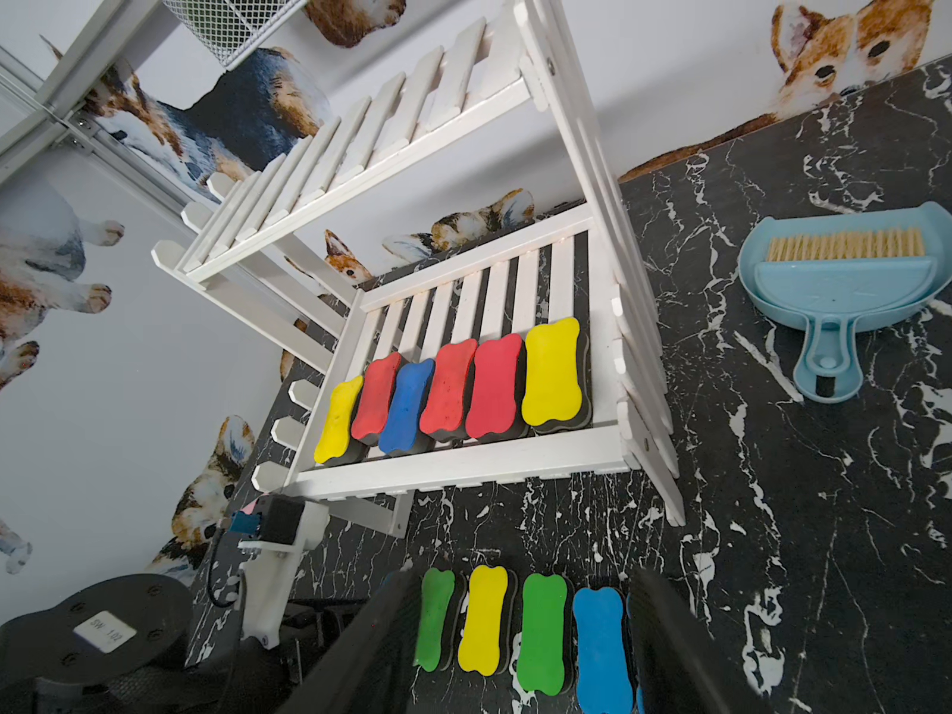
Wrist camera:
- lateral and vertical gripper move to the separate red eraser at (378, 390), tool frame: 0.121 meters to the left, then 0.076 meters down
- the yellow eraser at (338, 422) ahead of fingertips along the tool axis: 0.207 meters
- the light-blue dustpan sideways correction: 0.243 meters to the right
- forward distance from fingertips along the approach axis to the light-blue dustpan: 0.244 meters
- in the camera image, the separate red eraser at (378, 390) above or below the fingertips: Above
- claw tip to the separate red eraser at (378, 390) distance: 0.258 meters
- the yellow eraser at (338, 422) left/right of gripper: Left
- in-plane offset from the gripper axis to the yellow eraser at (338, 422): 0.155 meters to the left, then 0.099 meters down
